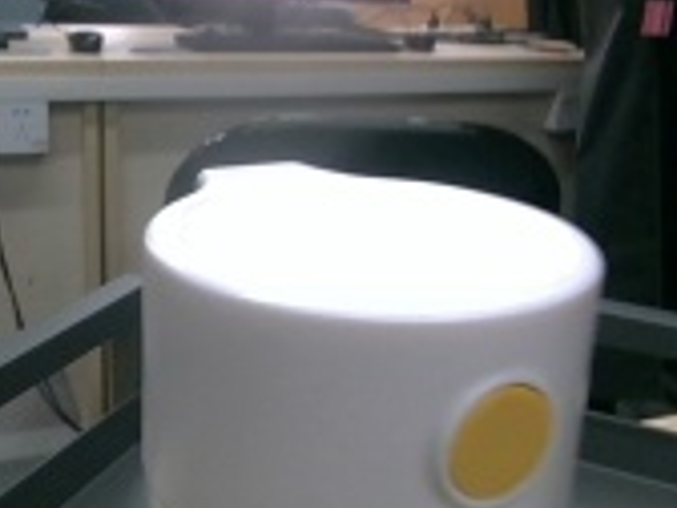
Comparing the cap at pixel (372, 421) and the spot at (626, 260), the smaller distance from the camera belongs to the cap at pixel (372, 421).
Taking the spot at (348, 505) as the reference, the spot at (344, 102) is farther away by 151 centimeters.
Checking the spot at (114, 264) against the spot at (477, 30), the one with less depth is the spot at (114, 264).
